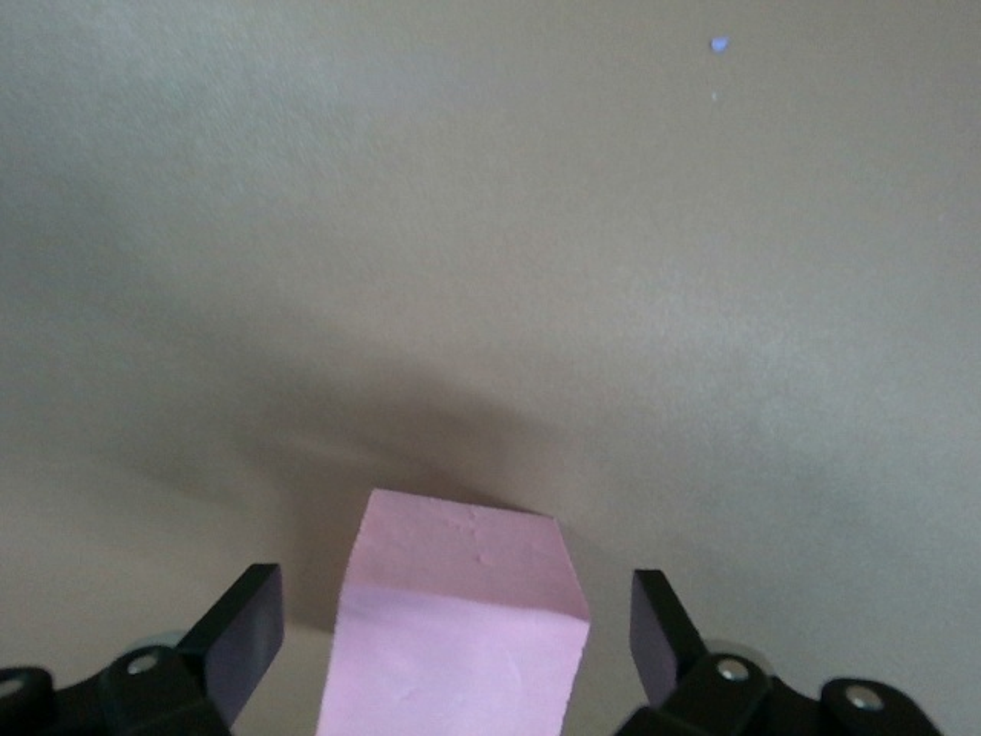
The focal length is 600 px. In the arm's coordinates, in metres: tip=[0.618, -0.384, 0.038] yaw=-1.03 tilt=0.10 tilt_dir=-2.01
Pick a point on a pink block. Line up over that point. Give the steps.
Pink block: pixel (462, 632)
Spot straight below the gripper: (458, 599)
Error right in the picture ≈ 0.001 m
Error up in the picture ≈ 0.000 m
Picture right, in the arm's axes = (cos(yaw), sin(yaw)) = (cos(-1.03), sin(-1.03)) = (0.515, -0.857)
Picture up, in the arm's axes = (-sin(yaw), cos(yaw)) = (0.857, 0.515)
Move = error right · picture right + error up · picture up = 0.001 · (0.515, -0.857) + 0.000 · (0.857, 0.515) = (0.001, -0.001) m
New position = tip + move = (0.618, -0.384) + (0.001, -0.001) = (0.619, -0.385) m
Distance to move = √(0.001² + (-0.001)²) = 0.001 m
Lined up already (within 0.02 m)? 0.001 < 0.02, so yes
